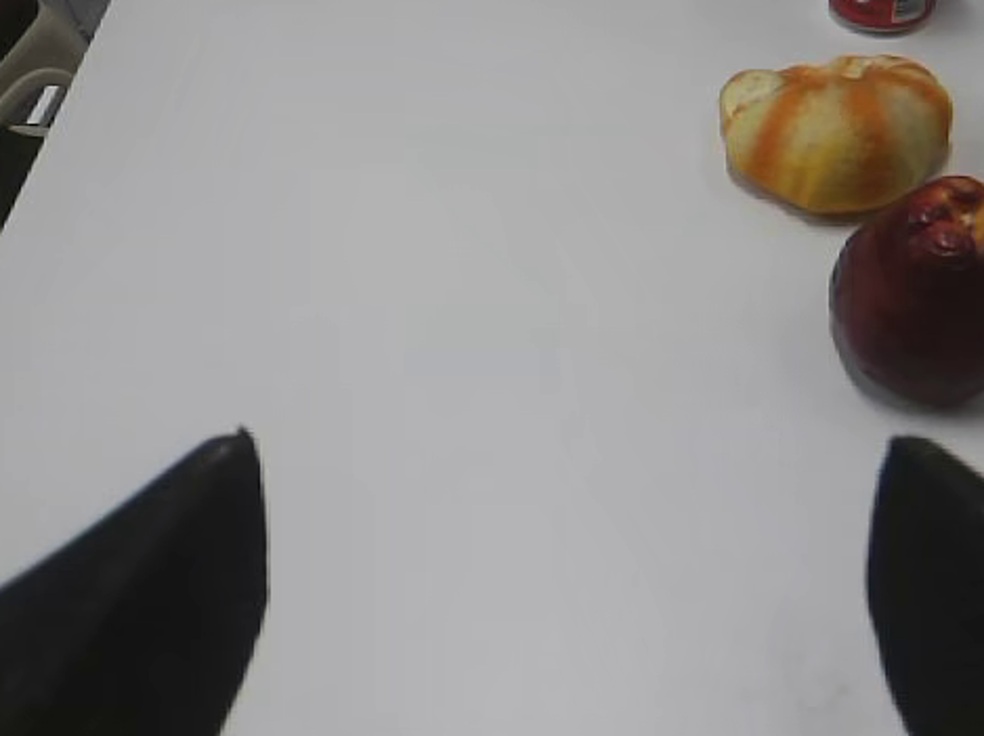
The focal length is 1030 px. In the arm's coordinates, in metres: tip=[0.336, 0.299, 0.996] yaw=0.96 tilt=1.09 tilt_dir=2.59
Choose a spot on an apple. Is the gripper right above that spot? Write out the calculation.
Apple: pixel (936, 290)
Where the gripper would land: below the image
Offset right in the image ≈ 0.111 m
Offset up in the image ≈ 0.163 m
Image right, in the arm's axes = (cos(yaw), sin(yaw)) = (cos(0.96), sin(0.96)) = (0.574, 0.819)
Image up, in the arm's axes = (-sin(yaw), cos(yaw)) = (-0.819, 0.574)
Move = offset right × image right + offset up × image up = 0.111 × (0.574, 0.819) + 0.163 × (-0.819, 0.574) = (-0.070, 0.184) m
New position = tip + move = (0.336, 0.299) + (-0.070, 0.184) = (0.266, 0.483) m
Length of the move = √((-0.070)² + 0.184²) = 0.197 m
Lined up (within 0.02 m)? 0.197 ≥ 0.02, so no
